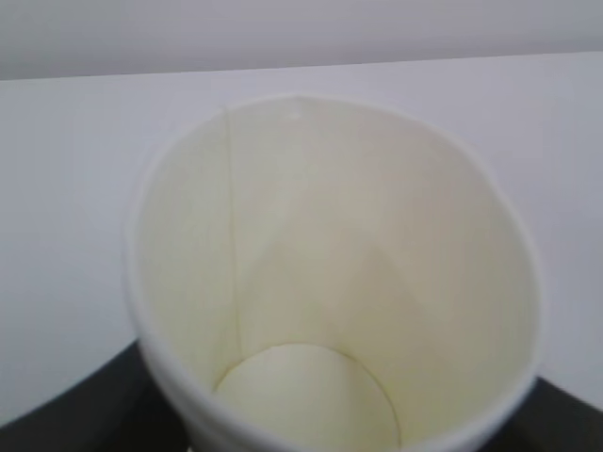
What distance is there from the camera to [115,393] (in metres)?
0.080

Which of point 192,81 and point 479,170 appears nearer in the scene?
point 479,170

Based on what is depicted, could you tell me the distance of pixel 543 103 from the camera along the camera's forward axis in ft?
0.985

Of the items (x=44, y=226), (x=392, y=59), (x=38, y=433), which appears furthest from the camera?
(x=392, y=59)

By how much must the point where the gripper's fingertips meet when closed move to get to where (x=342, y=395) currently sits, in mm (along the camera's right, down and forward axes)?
(10, 24, 21)

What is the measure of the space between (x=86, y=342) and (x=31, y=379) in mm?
17

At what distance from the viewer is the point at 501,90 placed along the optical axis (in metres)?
0.311

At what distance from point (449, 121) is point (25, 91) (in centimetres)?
25.2

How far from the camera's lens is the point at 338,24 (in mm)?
355

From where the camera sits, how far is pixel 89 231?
0.188m

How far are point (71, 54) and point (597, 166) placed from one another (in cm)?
33.5

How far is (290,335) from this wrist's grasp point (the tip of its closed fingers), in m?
0.030

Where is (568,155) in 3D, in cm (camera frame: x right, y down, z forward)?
(14.3, -2.9, 25.1)

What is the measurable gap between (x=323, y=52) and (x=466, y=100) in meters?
0.124

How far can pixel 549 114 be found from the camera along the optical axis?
0.943ft

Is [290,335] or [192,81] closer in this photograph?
[290,335]

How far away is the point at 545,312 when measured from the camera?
165 millimetres

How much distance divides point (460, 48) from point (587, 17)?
11.7 cm

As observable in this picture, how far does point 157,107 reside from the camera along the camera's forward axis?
0.889 feet

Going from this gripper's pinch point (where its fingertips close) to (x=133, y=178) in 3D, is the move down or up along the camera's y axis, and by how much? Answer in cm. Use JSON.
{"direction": "up", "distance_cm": 4.7}

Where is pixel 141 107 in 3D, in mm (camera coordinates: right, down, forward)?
(-93, -60, 270)

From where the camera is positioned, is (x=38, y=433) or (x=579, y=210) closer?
(x=38, y=433)

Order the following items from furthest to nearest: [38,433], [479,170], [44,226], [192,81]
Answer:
[192,81], [479,170], [44,226], [38,433]

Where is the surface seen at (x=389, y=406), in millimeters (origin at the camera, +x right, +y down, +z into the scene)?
(26, 58, 139)

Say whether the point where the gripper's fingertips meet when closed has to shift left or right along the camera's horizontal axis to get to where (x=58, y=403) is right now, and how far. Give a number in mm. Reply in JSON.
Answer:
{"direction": "left", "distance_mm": 40}

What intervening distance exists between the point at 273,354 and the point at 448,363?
0.061m

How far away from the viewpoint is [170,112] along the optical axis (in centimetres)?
26.7
